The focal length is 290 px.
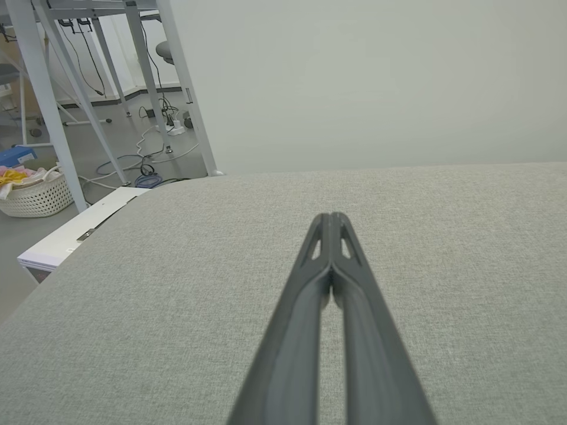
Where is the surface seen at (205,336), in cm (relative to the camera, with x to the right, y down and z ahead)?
(-6.5, 10.6, 25.5)

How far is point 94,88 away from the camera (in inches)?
98.08

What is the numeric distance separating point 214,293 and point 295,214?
0.14 meters

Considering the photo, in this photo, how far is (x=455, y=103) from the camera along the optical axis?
1.907 feet

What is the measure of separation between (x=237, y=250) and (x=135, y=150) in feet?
5.77

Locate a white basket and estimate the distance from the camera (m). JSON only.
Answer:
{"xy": [35, 195], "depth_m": 1.207}

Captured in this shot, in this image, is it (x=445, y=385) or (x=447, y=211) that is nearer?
(x=445, y=385)

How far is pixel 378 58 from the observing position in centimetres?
56.2

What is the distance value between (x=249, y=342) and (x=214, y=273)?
0.09 m

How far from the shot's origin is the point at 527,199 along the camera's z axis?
0.32 metres

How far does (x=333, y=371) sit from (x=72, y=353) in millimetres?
226

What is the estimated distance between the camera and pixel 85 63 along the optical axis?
2348mm

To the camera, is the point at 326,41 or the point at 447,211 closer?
the point at 447,211

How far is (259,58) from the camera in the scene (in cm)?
61.3

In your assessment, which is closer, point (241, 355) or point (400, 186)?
point (241, 355)

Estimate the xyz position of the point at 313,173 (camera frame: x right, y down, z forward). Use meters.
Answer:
(0.052, -0.065, 0.478)

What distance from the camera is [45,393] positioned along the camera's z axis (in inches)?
9.50

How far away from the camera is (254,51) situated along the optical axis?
607mm
